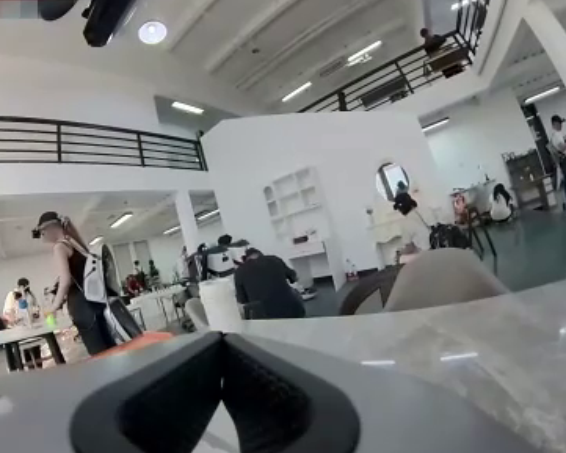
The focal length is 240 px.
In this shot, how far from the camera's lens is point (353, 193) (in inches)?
141.22

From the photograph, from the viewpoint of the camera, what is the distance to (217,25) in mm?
4583

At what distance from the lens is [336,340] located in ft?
1.701

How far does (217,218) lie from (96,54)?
5.563 metres

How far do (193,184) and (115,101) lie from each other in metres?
2.392

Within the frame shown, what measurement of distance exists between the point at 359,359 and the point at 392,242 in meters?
3.093

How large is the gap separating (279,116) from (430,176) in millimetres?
2565

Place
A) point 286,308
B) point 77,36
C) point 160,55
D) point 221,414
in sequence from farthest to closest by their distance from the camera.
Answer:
point 160,55
point 77,36
point 286,308
point 221,414

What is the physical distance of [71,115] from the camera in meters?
2.709

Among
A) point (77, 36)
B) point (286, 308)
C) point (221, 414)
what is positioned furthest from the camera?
point (77, 36)

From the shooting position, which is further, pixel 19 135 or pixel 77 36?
pixel 77 36

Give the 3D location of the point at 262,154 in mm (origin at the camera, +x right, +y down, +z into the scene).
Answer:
(-346, -1323, 4220)

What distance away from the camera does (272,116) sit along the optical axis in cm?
404.9

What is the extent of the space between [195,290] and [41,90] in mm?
4240

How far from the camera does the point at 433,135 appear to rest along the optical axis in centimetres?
493.4

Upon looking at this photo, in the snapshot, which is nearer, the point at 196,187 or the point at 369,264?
the point at 369,264

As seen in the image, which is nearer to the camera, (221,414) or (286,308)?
(221,414)

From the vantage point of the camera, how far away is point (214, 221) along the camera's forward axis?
7362 mm

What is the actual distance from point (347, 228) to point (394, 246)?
76.2cm

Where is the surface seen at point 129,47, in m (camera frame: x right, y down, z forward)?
(-3.322, -4.192, 3.825)

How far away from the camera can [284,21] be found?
502.7 centimetres

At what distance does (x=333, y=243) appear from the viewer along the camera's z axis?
363.1 cm

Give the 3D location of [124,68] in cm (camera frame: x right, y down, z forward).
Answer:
(-327.0, -350.3, 373.2)
